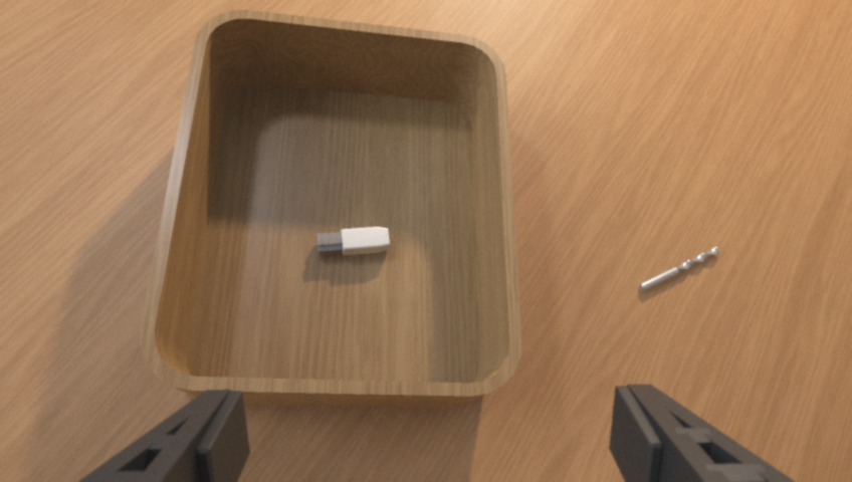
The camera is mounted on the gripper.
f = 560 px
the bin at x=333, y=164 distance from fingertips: 288mm
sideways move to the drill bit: 171mm right
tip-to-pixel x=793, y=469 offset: 229mm right, 177mm down, 201mm forward
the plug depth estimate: 345mm
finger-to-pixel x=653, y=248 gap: 329mm
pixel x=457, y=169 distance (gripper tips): 294mm
